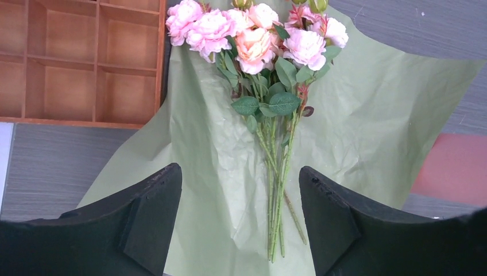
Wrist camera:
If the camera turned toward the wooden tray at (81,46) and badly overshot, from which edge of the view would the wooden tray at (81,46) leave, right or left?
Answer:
Right.
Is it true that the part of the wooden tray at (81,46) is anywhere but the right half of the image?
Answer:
Yes.
